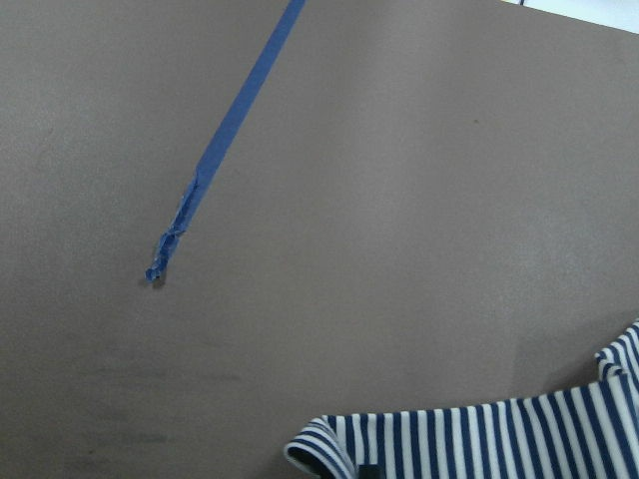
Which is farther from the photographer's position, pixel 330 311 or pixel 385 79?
pixel 385 79

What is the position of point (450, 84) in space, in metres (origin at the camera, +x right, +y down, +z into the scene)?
(0.086, -0.104, 0.307)

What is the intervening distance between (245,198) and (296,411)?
0.366 feet

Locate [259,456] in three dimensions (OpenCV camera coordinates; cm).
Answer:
(-2.4, 8.5, 18.4)

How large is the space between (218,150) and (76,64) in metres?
0.112

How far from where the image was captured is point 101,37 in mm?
300

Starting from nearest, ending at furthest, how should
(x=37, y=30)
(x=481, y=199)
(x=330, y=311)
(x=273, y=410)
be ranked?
(x=273, y=410), (x=330, y=311), (x=481, y=199), (x=37, y=30)

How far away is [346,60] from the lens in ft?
1.015

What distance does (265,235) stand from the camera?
0.236 m

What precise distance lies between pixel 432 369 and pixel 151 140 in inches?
7.55

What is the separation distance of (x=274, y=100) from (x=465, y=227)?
137mm

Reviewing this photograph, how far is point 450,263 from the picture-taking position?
23.7cm

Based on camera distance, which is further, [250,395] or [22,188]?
[22,188]

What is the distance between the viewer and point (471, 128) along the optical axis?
11.36 inches

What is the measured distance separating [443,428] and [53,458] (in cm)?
15.5

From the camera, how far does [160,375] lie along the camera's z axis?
19.6 cm

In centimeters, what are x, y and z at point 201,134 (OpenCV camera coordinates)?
(-6.8, -6.2, 26.5)

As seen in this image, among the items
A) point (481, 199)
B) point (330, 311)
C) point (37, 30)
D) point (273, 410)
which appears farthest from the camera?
point (37, 30)

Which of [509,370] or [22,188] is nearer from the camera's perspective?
[509,370]

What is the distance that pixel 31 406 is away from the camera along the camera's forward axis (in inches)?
7.28

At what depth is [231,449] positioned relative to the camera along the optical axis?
0.604 feet

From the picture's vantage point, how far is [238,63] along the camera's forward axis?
0.979 ft
